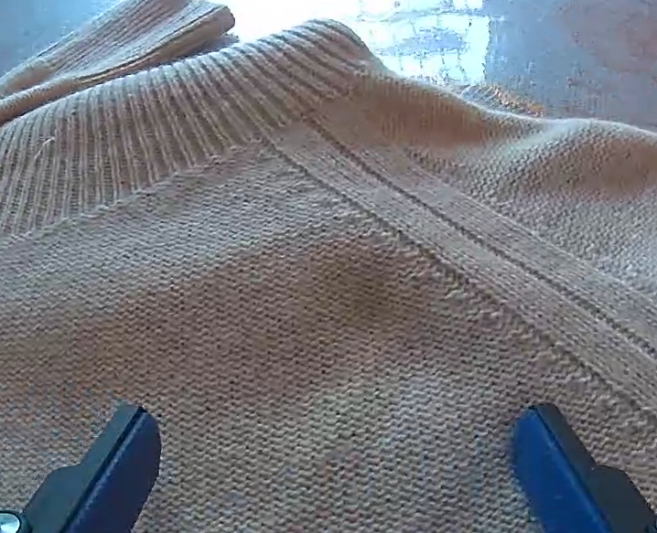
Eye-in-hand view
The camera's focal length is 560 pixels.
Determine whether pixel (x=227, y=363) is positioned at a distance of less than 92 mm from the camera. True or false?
False.
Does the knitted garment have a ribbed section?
Yes, it has a ribbed band along one edge.
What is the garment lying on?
It is lying on a shiny, greyish surface that reflects bright light.
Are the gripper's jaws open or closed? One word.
Open
